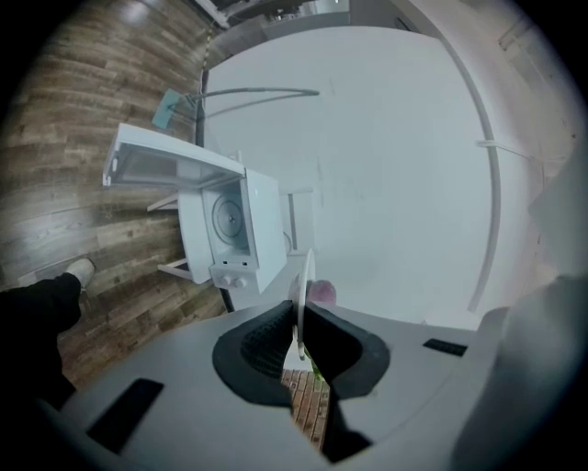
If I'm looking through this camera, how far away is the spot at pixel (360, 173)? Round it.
62 centimeters.

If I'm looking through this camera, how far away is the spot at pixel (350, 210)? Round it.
68 centimeters.

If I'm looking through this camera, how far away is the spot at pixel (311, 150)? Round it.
65 centimeters.

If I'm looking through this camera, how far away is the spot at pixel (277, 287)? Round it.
87 centimeters.

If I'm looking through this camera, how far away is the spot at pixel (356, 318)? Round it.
7 centimeters.

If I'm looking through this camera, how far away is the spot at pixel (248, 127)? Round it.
70 centimeters.

